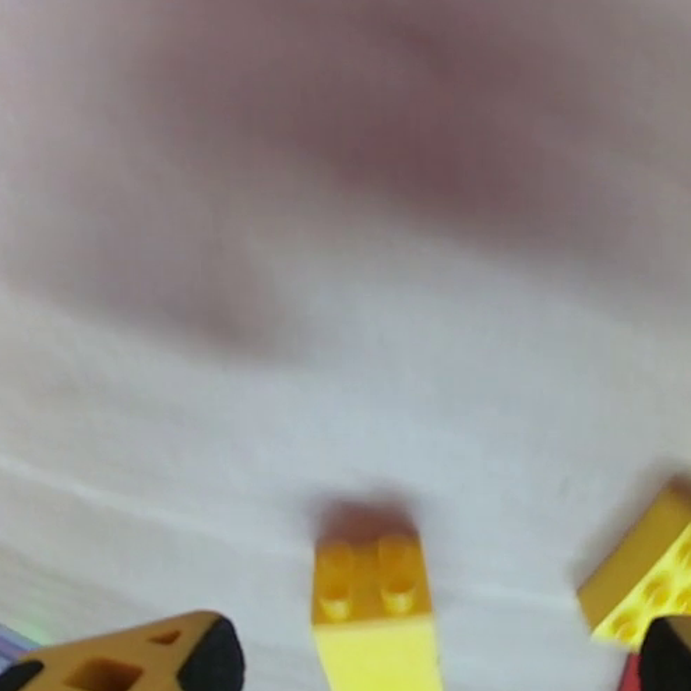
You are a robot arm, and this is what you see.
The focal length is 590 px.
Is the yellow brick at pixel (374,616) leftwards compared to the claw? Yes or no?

Yes

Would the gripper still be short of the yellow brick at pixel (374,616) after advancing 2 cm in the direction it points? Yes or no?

Yes

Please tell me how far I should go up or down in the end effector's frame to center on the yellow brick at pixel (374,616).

Down: 3.5 cm

